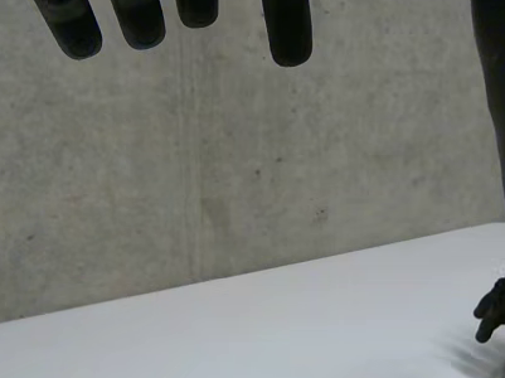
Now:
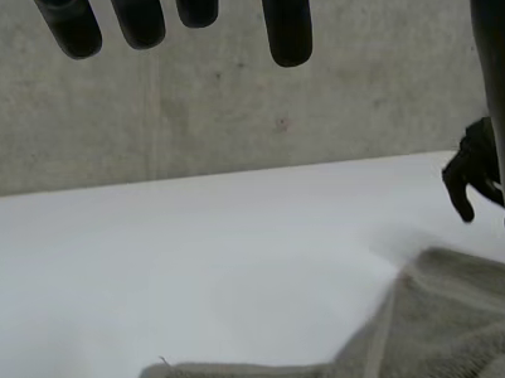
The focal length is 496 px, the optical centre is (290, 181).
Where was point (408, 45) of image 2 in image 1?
[442, 123]
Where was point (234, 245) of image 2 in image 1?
[290, 359]
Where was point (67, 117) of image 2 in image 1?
[112, 228]
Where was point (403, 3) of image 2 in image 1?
[433, 83]
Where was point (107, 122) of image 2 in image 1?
[151, 229]
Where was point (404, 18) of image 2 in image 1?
[436, 97]
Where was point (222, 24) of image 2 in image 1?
[258, 121]
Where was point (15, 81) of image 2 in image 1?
[63, 197]
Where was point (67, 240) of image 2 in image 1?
[119, 363]
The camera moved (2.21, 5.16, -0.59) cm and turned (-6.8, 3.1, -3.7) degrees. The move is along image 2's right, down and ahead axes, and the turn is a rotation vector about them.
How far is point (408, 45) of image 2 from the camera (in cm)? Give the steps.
Same point in image 1: (442, 123)
Lens distortion: small
Without the rotation = (442, 123) rotated by (6.8, -3.1, 3.7) degrees = (421, 73)
Parallax in y = 73 - 45 = 28 px
Pixels from centre = 73 - 181 = -108 px
Depth = (focal length * move down - pixels from centre * move ahead) / parallax = (496 * 5.16 - (-108) * (-0.59)) / 28 = (2559.36 - 63.72) / 28 = 2495.64 / 28 = 89.1 cm
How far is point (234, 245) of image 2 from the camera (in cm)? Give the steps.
Same point in image 1: (290, 359)
Lens distortion: small
Without the rotation = (290, 359) rotated by (6.8, -3.1, 3.7) degrees = (254, 294)
Parallax in y = 294 - 245 = 49 px
Pixels from centre = 294 - 181 = 113 px
Depth = (focal length * move down - pixels from centre * move ahead) / parallax = (496 * 5.16 - 113 * (-0.59)) / 49 = (2559.36 - (-66.67)) / 49 = 2626.03 / 49 = 53.6 cm
